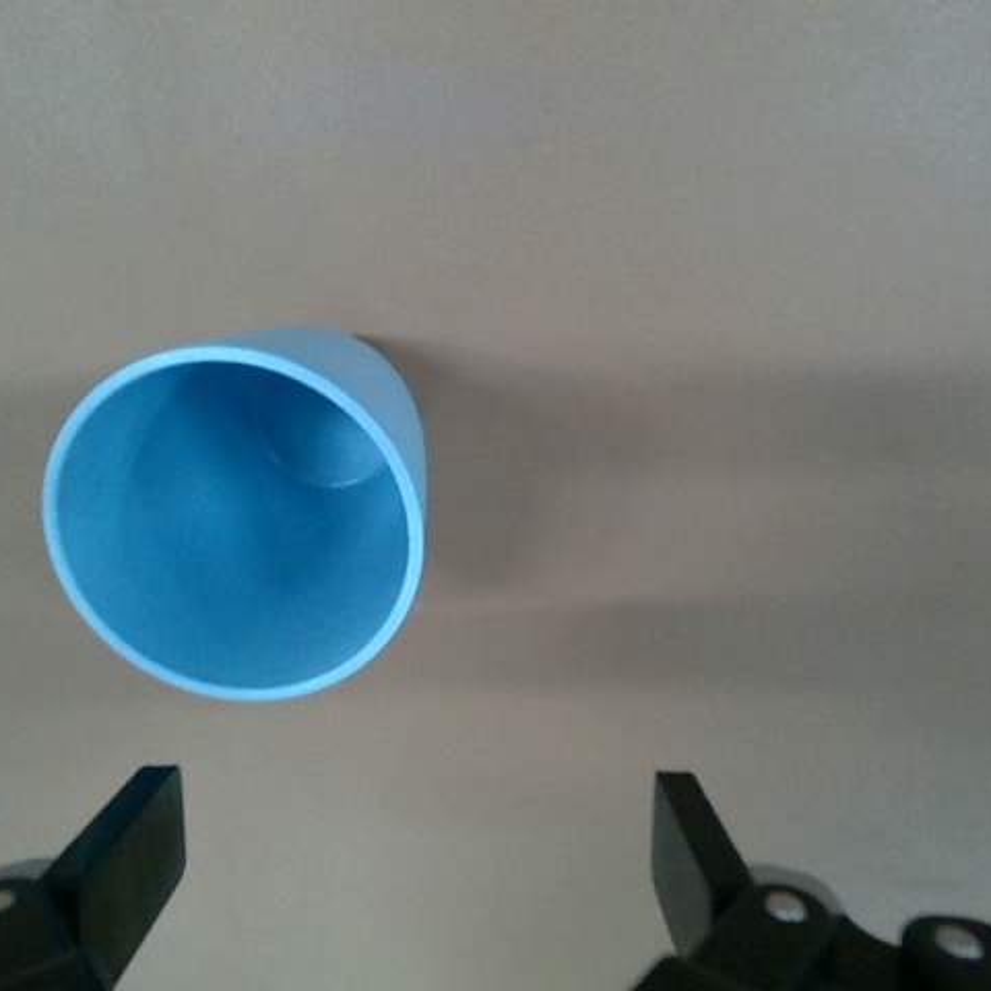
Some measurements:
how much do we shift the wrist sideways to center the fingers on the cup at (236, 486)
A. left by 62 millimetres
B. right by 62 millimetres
A

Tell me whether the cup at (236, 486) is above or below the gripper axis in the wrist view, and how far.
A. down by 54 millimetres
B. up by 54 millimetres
B

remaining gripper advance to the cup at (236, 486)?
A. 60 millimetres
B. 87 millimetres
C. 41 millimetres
B

